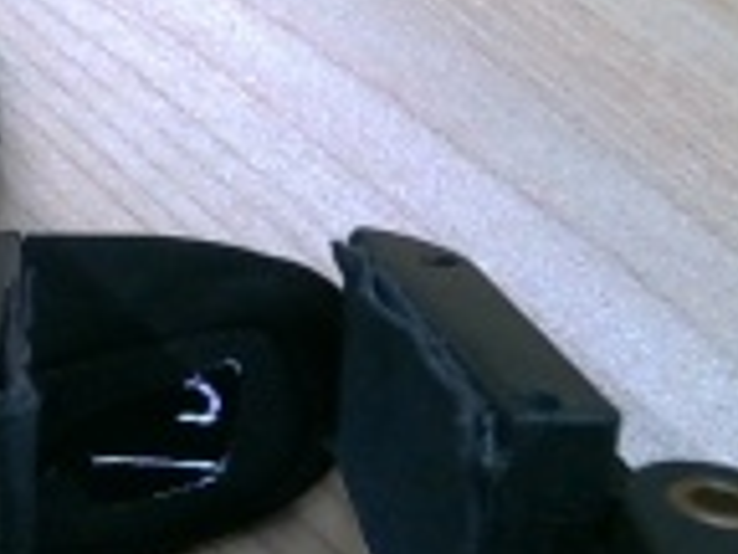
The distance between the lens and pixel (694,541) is 2.8 inches.
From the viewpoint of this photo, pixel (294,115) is 5.0 inches away.
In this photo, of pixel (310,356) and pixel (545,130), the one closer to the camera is pixel (310,356).
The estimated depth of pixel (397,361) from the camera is 3.3 inches.
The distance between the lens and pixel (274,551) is 4.3 inches.
